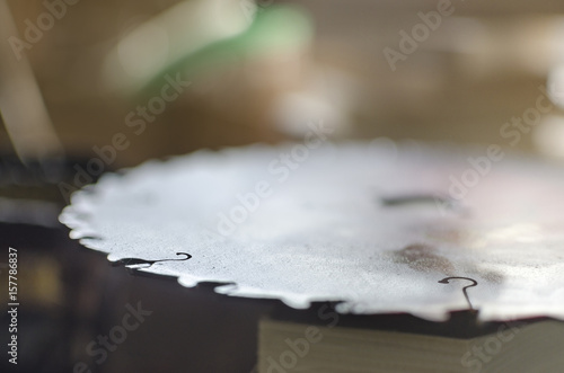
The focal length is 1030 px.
[INFO] 3D dist the point at [120, 25] to the green blurred object near [243, 44]: 178 millimeters
[INFO] distance from camera to the green blurred object: 1085 millimeters
[INFO] the point at [120, 25] depth from viewpoint: 1182 millimeters
[INFO] depth at the point at [308, 42]: 1248 millimeters
